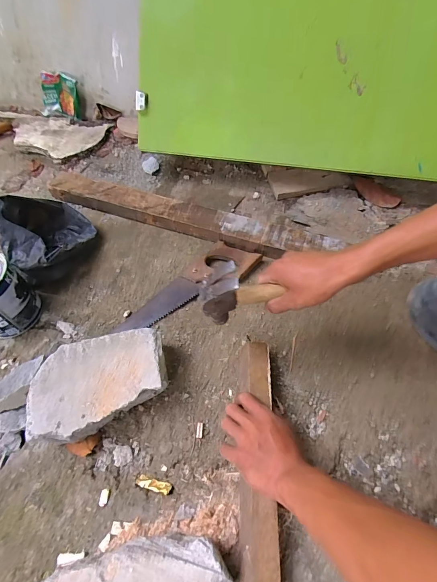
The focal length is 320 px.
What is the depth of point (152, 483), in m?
0.46
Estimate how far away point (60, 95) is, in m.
0.94
